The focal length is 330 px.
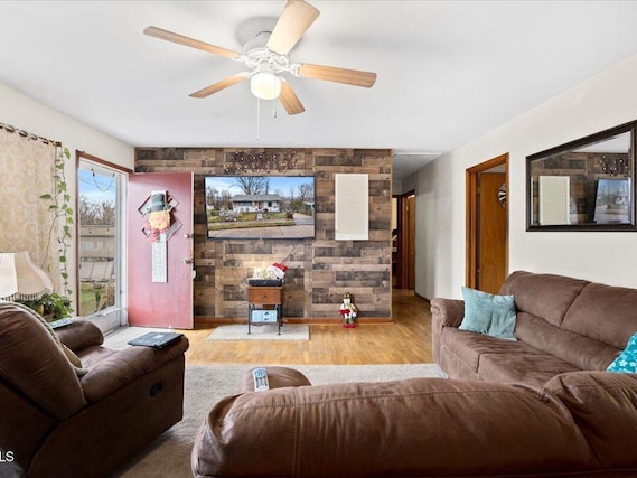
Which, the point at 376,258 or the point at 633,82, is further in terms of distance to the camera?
the point at 376,258

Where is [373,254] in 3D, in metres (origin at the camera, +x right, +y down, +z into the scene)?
(0.79, 0.22, 4.76)

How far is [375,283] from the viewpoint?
4.75 meters

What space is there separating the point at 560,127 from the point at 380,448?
10.7 feet

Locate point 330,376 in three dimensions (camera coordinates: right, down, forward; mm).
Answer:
(107, 1228, 2943)

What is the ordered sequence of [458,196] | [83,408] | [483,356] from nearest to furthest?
[83,408]
[483,356]
[458,196]

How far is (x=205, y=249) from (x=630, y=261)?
4.45m

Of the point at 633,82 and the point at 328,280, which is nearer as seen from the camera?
the point at 633,82

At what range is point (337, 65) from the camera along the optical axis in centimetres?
239

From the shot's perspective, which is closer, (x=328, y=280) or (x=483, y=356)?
(x=483, y=356)

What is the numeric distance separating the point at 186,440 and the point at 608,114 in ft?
11.9

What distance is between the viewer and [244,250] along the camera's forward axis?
468cm

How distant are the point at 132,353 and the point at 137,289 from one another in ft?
9.80

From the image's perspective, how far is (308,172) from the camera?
4.66m

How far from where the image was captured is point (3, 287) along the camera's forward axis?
7.35 ft

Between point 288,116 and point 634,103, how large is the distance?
2.73 meters

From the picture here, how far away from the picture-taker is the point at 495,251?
174 inches

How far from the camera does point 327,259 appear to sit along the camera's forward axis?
4730 mm

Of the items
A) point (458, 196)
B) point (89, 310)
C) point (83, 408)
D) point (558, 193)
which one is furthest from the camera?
point (458, 196)

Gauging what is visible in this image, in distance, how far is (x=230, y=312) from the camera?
15.4 feet

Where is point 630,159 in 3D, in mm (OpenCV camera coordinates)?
(2108, -538, 2266)

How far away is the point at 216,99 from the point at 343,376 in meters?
2.75

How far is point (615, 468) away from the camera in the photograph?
63 centimetres
